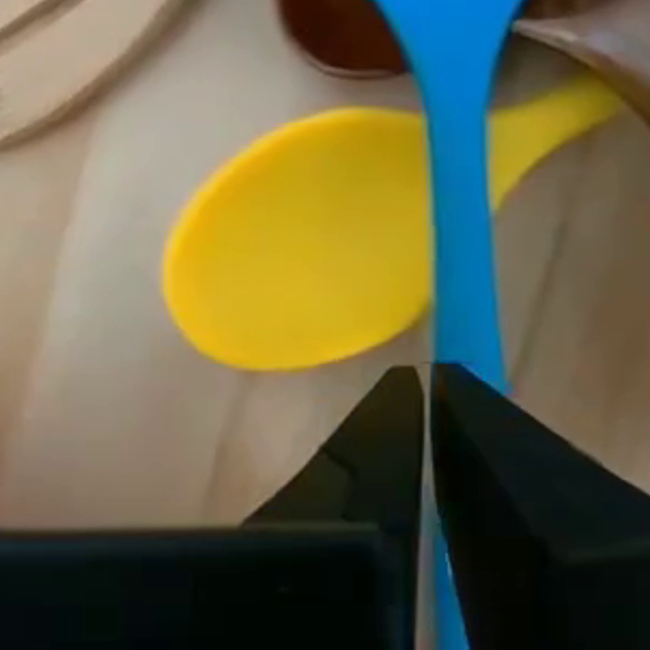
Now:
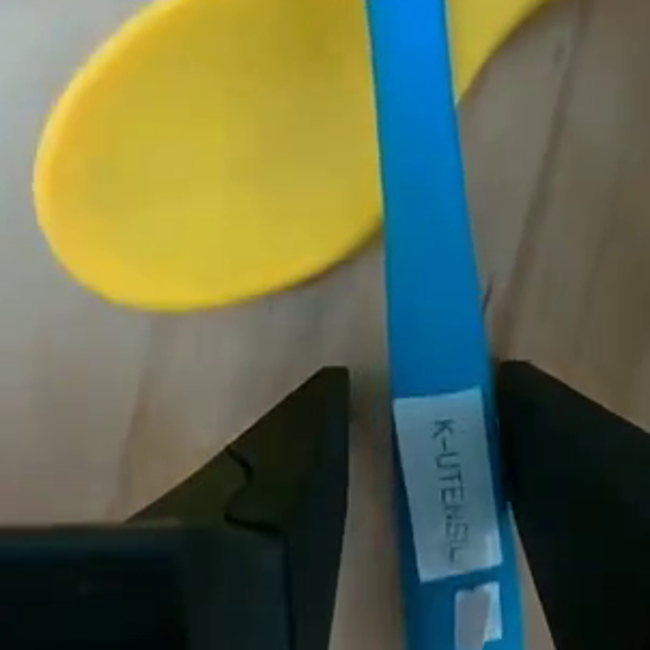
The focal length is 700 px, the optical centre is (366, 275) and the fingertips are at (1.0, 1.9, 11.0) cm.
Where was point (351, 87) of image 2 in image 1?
[409, 208]
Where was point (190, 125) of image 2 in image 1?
[285, 231]
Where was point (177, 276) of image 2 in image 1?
[265, 344]
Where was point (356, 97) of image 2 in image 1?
[412, 215]
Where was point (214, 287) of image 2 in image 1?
[292, 353]
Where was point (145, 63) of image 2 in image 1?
[255, 184]
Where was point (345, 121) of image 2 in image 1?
[402, 234]
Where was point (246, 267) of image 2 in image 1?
[318, 340]
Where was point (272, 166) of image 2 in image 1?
[343, 265]
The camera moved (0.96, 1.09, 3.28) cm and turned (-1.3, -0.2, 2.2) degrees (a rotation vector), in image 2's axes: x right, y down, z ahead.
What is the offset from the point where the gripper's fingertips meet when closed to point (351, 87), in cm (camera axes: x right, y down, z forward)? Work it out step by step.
Same point in image 1: (409, 208)
Lens distortion: small
With the camera's turn undone = (409, 208) rotated by (1.3, 0.2, -2.2) degrees = (409, 190)
Disparity in y = 190 - 87 = 103 px
Pixels from centre = 190 - 275 = -85 px
Depth = (focal length * move down - pixels from centre * move ahead) / disparity = (700 * 1.09 - (-85) * 3.28) / 103 = (763 - (-278.8)) / 103 = 1041.8 / 103 = 10.1 cm
Right of the camera = (x - centre x) * depth / focal length = (351 - 366) * 10.1 / 700 = -0.2 cm
Down from the camera = (y - centre y) * depth / focal length = (87 - 275) * 10.1 / 700 = -2.7 cm
From the fingertips = (right, down, depth) - fingertips = (-0.2, -2.7, 10.1) - (1.0, 1.9, 11.0) = (-1.2, -4.6, -0.9) cm
Between the fingers? no
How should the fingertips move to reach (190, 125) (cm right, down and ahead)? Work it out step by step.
Same point in image 1: (285, 231)
Lens distortion: small
With the camera's turn undone = (285, 231) rotated by (1.3, 0.2, -2.2) degrees = (285, 218)
Disparity in x = 285 - 190 = 95 px
Pixels from centre = 285 - 366 = -81 px
Depth = (focal length * move right - pixels from centre * move ahead) / disparity = (700 * 0.96 - (-81) * 3.28) / 95 = (672 - (-265.68)) / 95 = 937.68 / 95 = 9.9 cm
Right of the camera = (x - centre x) * depth / focal length = (190 - 366) * 9.9 / 700 = -2.5 cm
Down from the camera = (y - centre y) * depth / focal length = (125 - 275) * 9.9 / 700 = -2.1 cm
From the fingertips = (right, down, depth) - fingertips = (-2.5, -2.1, 9.9) - (1.0, 1.9, 11.0) = (-3.5, -4.0, -1.1) cm
Between the fingers? no
